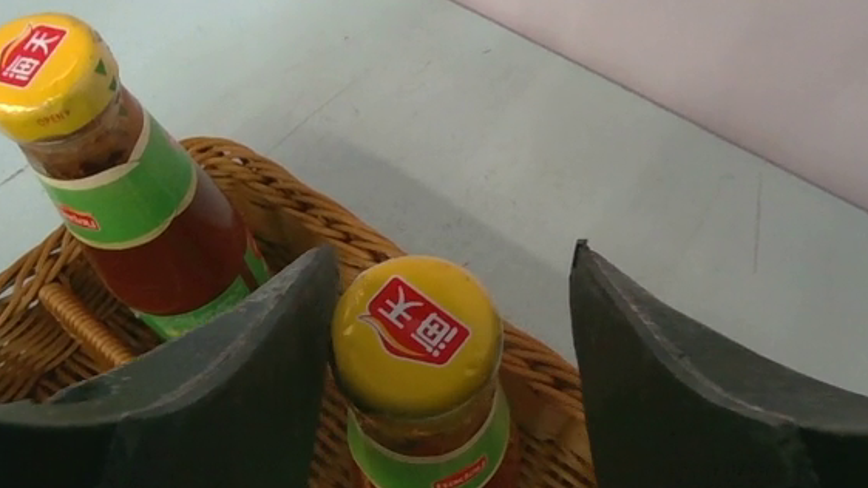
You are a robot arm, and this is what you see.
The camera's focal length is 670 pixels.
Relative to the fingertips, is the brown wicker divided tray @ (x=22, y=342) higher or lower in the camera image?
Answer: Lower.
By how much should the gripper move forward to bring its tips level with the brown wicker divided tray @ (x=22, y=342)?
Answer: 4.8 centimetres.
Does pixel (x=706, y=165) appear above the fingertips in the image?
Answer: Yes.
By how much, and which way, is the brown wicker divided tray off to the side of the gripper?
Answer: 18.8 centimetres to the left.
